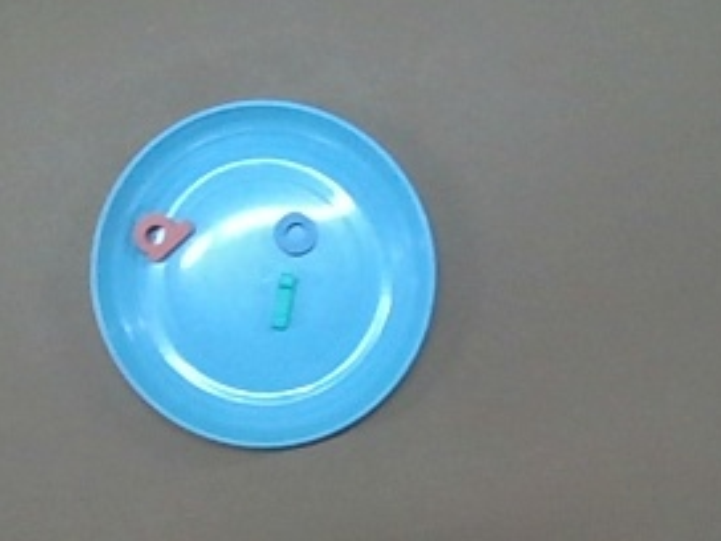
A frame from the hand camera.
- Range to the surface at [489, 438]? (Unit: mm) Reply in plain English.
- In camera coordinates, the surface at [489, 438] has a depth of 623 mm.
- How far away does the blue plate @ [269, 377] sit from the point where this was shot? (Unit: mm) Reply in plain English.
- Along the camera's viewing axis, the blue plate @ [269, 377] is 611 mm out.
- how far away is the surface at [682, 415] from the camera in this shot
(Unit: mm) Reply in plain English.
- The range from the camera to the surface at [682, 415] is 632 mm.
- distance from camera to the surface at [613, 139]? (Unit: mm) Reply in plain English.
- The distance from the camera to the surface at [613, 139] is 637 mm.
